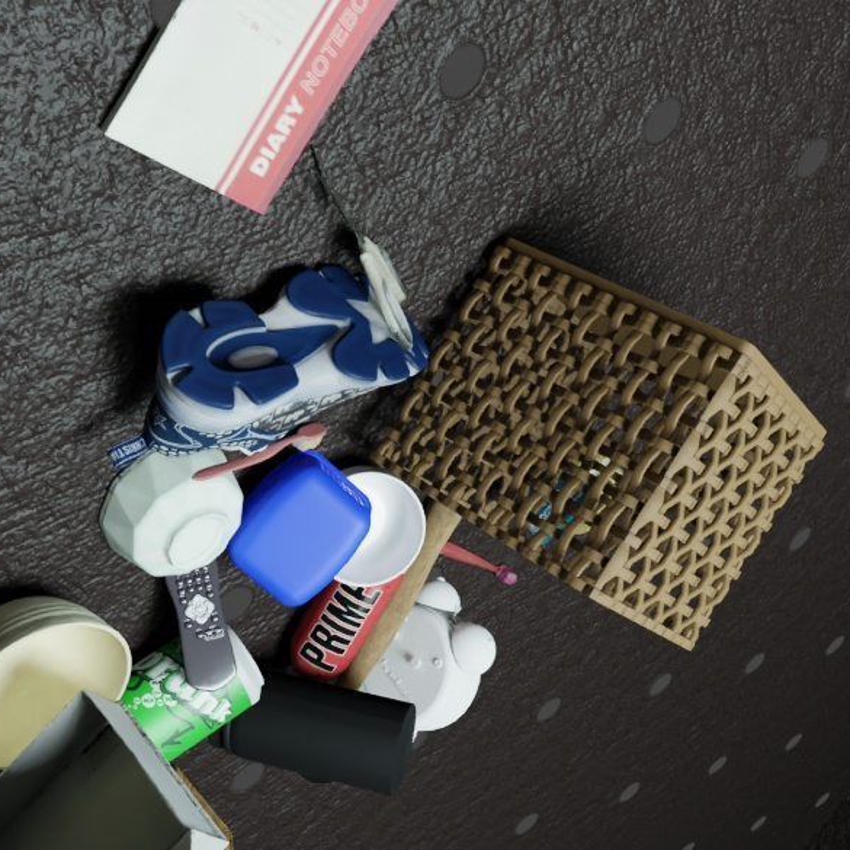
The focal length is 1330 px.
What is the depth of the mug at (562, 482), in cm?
129.6
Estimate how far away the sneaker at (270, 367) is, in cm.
100.0
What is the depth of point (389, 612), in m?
1.274
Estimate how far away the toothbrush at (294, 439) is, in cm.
104.3
